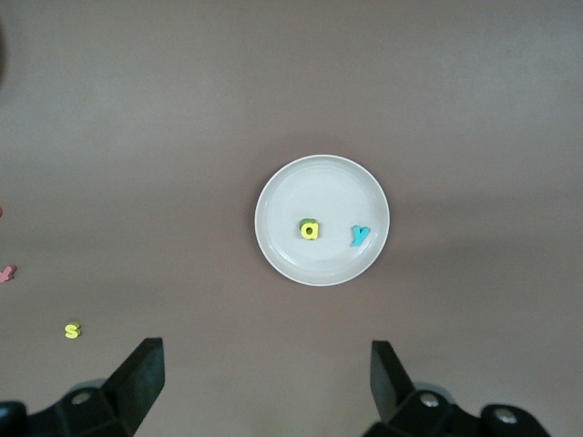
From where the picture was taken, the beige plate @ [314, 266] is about 55 cm away.
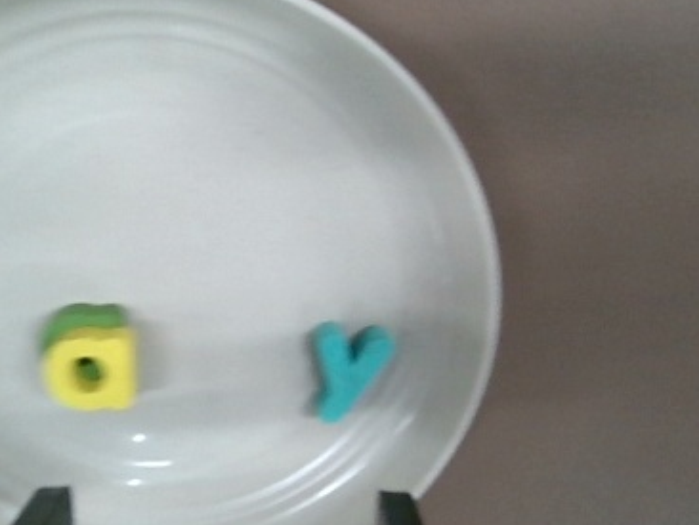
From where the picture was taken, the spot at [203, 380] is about 23 cm away.
